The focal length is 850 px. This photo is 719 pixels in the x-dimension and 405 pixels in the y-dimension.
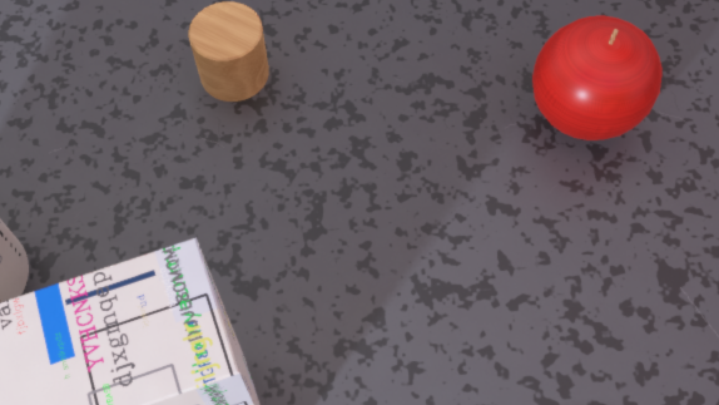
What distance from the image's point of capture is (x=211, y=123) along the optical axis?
0.53 metres

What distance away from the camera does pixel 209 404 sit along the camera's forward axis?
1.037 ft

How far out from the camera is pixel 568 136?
1.729 ft

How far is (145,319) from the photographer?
1.004 ft

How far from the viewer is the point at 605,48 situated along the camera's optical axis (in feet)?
1.56

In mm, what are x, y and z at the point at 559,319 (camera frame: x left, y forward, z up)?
(-110, 472, -64)

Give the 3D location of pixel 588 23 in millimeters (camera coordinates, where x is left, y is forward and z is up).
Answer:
(-128, 489, 100)

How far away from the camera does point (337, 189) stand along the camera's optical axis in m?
0.51

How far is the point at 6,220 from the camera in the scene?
0.50m

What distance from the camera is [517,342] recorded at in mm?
466

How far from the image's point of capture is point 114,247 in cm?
49.2
